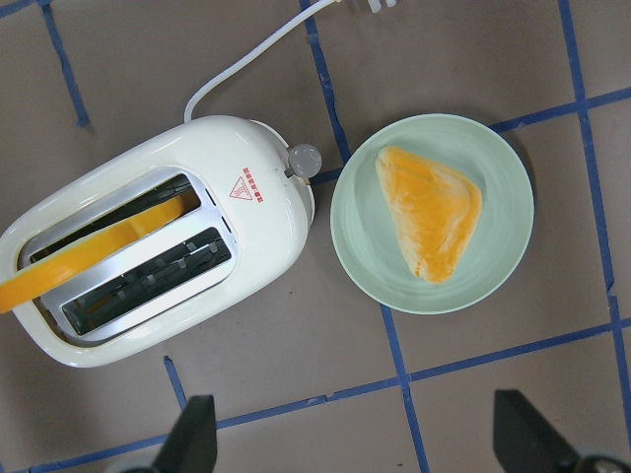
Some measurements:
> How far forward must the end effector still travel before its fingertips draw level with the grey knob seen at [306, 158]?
~0.176 metres
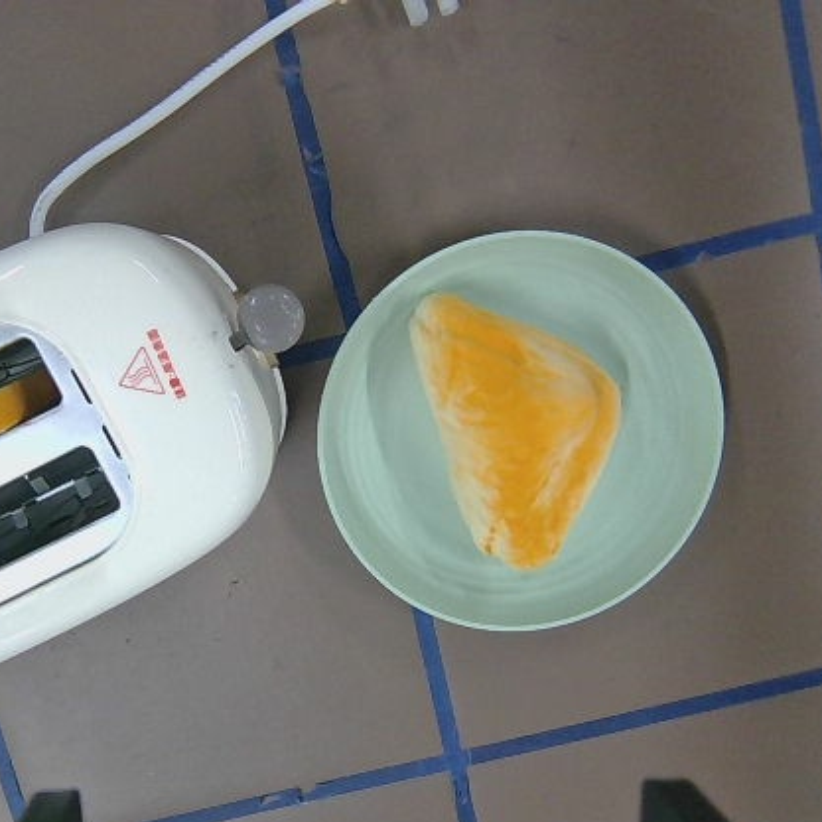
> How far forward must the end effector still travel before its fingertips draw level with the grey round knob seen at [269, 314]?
~0.176 metres
